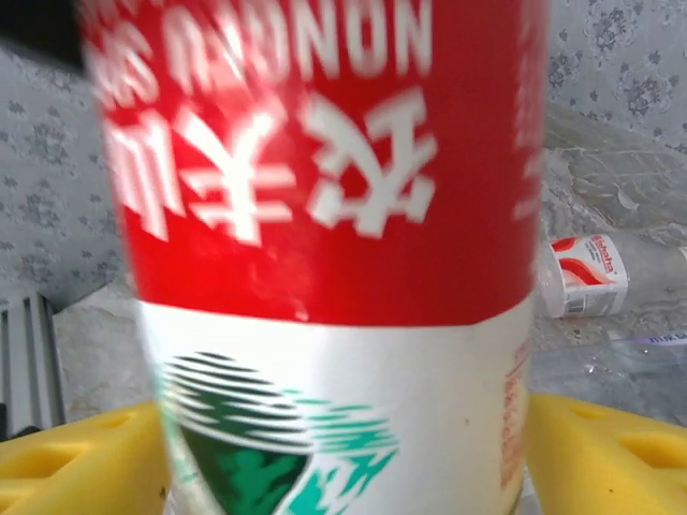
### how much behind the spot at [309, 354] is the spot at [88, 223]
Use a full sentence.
The range offset of the spot at [88, 223] beyond the spot at [309, 354] is 49.9 cm.

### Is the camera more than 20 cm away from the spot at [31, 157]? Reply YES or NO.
YES.

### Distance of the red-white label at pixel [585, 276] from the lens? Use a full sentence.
The scene depth at the red-white label at pixel [585, 276] is 33.1 cm.

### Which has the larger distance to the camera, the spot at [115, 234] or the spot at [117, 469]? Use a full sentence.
In this photo, of the spot at [115, 234] and the spot at [117, 469], the more distant one is the spot at [115, 234].

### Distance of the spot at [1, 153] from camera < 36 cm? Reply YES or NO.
NO.

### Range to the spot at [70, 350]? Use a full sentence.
The depth of the spot at [70, 350] is 48.3 cm.

